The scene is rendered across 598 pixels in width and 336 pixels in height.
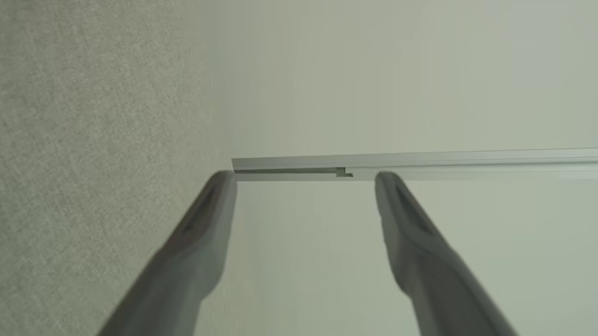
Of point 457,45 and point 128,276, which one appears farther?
point 457,45

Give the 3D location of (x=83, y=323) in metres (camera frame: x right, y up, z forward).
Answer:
(-0.108, -0.078, 0.191)

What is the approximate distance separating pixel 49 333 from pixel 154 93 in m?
0.16

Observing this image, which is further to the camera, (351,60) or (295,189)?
(295,189)

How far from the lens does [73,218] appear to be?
18.5cm

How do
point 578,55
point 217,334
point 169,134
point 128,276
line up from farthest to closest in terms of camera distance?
point 578,55, point 217,334, point 169,134, point 128,276

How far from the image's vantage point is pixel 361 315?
0.95 m

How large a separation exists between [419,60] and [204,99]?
0.45 metres

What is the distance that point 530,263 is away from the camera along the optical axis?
2.556 feet

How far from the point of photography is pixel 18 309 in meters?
0.16

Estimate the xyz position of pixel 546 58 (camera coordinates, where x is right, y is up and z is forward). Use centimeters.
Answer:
(43.6, 19.3, 62.3)

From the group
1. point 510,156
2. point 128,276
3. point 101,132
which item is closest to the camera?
point 101,132

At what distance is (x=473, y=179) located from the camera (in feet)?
2.43

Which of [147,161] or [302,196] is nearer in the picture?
[147,161]

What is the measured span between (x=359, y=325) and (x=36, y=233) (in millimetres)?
933

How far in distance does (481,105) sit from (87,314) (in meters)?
0.69

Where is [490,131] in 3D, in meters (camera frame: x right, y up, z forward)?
(0.369, 0.070, 0.697)

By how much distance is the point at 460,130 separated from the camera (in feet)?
2.31

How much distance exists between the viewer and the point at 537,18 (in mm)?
596

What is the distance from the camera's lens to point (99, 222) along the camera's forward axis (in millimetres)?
203

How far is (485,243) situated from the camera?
80.0 centimetres

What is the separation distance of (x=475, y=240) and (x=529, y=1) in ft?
1.60

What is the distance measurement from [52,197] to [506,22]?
68.6cm
